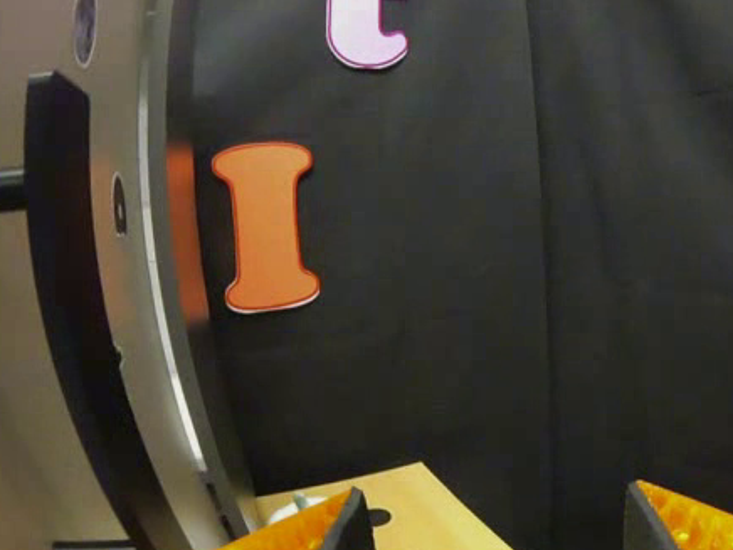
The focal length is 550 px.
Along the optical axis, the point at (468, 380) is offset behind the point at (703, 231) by 35 cm.
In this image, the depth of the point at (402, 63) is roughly 97 cm.
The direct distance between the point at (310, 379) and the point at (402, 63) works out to 71 cm.
